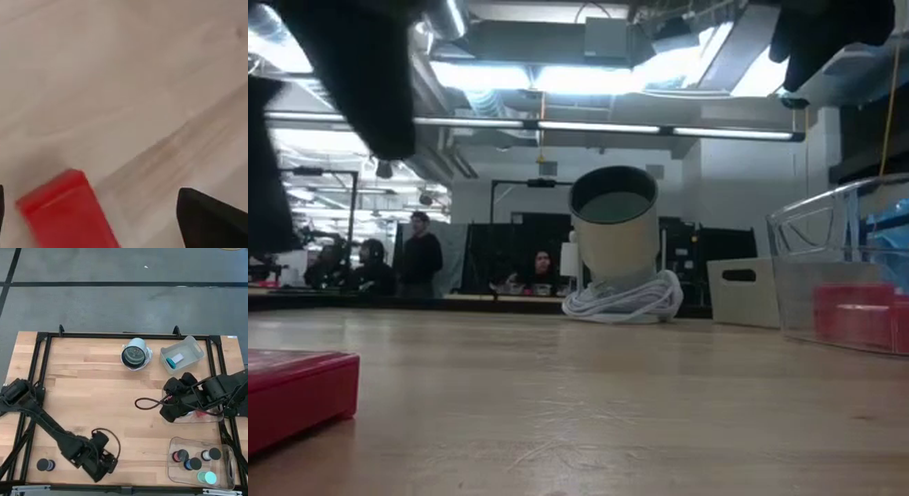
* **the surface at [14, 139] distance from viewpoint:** 149 millimetres
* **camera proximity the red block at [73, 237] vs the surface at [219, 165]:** the red block at [73, 237]
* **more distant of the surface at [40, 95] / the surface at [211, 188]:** the surface at [211, 188]
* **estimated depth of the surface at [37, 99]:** 156 millimetres
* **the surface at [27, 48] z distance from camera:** 154 millimetres
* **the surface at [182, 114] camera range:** 204 millimetres
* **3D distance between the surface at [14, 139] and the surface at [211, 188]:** 131 millimetres
